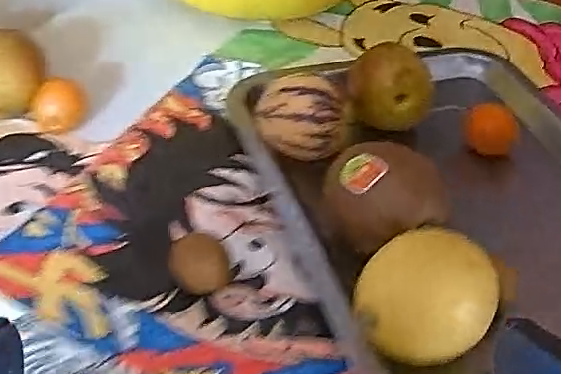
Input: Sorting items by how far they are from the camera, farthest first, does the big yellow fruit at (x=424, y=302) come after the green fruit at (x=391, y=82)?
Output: Yes
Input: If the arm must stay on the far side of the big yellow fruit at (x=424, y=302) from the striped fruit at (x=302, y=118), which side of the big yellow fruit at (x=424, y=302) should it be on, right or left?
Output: Right
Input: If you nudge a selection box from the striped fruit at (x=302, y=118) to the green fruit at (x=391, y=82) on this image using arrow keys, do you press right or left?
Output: Right
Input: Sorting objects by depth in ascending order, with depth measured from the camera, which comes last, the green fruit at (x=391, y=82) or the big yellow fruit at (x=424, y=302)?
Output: The green fruit
